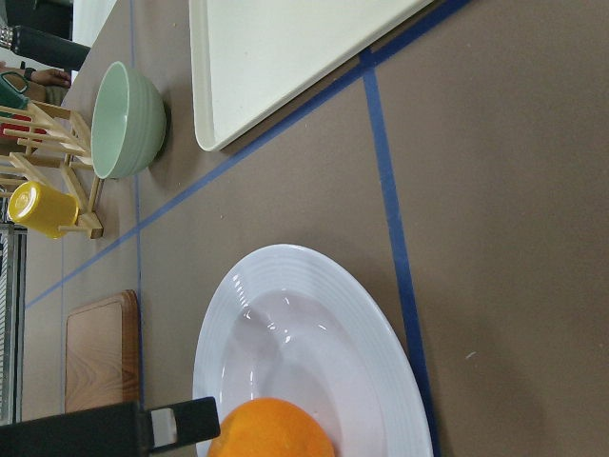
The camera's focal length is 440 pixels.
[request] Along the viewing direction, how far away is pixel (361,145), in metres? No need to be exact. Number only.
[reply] 0.26
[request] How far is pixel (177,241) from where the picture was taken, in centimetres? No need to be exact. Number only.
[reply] 43
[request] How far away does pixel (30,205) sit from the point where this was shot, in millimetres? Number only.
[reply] 584
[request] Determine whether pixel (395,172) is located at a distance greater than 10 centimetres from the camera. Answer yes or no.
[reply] Yes
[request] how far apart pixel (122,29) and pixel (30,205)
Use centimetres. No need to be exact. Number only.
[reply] 27
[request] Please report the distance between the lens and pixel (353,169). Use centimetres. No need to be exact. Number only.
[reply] 26
